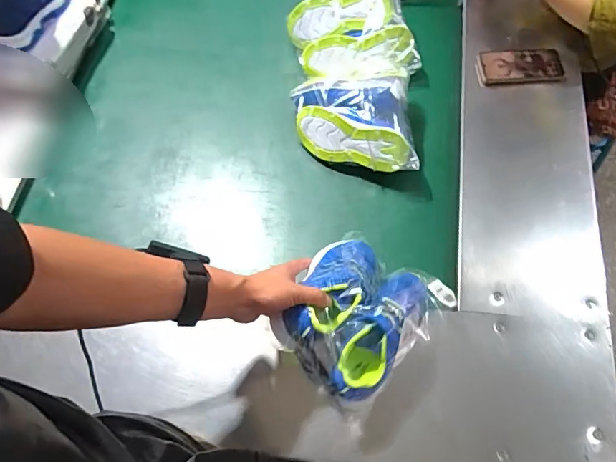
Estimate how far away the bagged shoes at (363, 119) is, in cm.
80.8
